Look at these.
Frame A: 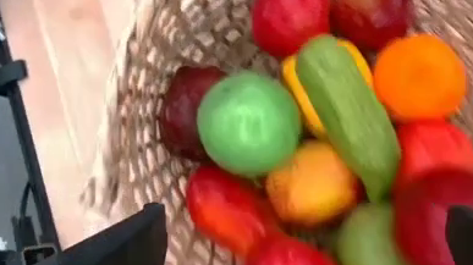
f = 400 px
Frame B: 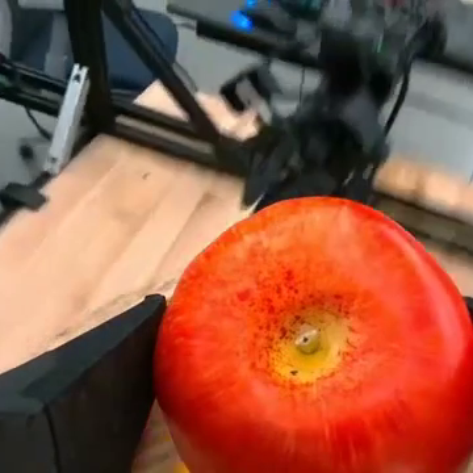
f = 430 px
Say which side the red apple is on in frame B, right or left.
right
